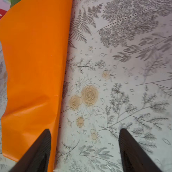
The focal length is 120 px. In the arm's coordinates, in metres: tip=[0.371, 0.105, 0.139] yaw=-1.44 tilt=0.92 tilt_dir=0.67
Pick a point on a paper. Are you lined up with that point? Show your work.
Paper: at (35, 57)
Spot straight below the gripper: (126, 120)
Gap right in the picture: about -0.196 m
Gap up in the picture: about 0.131 m
Picture right, in the arm's axes = (cos(yaw), sin(yaw)) = (cos(-1.44), sin(-1.44)) = (0.130, -0.991)
Picture up, in the arm's axes = (-sin(yaw), cos(yaw)) = (0.991, 0.130)
Move = gap right * picture right + gap up * picture up = -0.196 * (0.130, -0.991) + 0.131 * (0.991, 0.130) = (0.104, 0.211) m
Goal = tip + move = (0.371, 0.105) + (0.104, 0.211) = (0.475, 0.316) m
Length of the move = sqrt(0.104^2 + 0.211^2) = 0.235 m
Lined up (within 0.02 m)? 0.235 >= 0.02, so no
